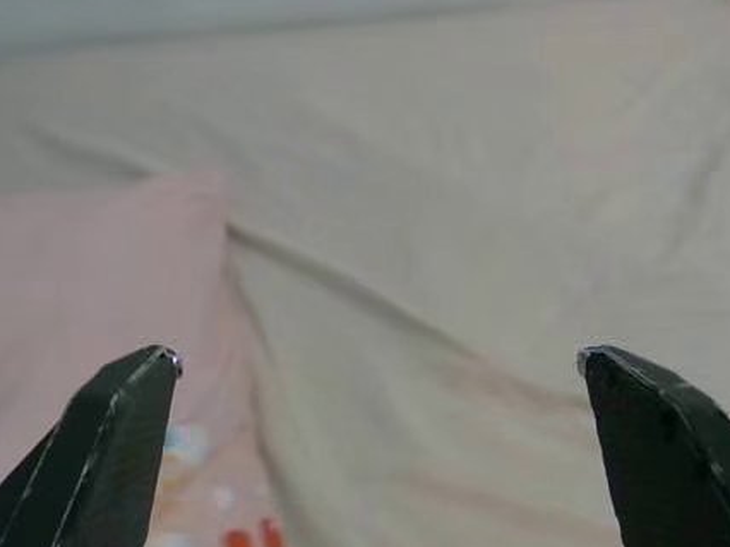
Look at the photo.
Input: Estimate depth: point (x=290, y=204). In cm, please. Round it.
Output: ~64 cm
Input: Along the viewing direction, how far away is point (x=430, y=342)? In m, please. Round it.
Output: ~0.53 m
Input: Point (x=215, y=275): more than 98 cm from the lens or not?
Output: Nope
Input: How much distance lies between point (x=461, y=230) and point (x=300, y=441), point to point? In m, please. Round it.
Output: ~0.25 m
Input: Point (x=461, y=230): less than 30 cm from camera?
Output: Nope
